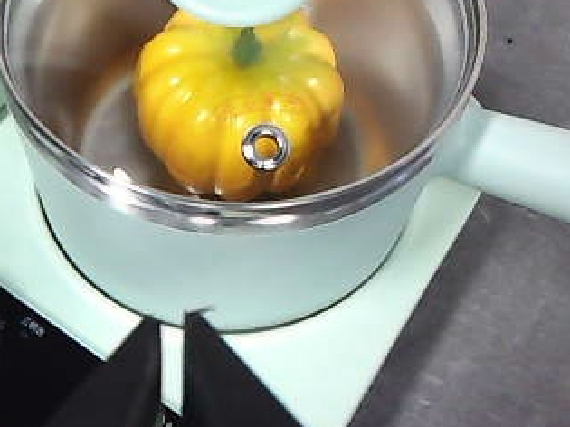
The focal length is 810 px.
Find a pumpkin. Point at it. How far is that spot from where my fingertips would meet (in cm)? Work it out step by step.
Where the fingertips would meet: at (174, 343), depth ≈ 12.3 cm
Pumpkin: at (212, 82), depth ≈ 29.6 cm
Forward = object depth − fingertip depth = 29.6 − 12.3 = 17.3 cm
Right of the fingertips ≈ 1.5 cm
Down from the fingertips ≈ -5.3 cm
Total distance = √(forward² + right² + down²) = √(17.3² + 1.5² + (-5.3)²) = 18.2 cm
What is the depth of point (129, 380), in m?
0.098
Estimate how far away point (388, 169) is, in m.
0.228
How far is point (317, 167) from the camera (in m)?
0.306
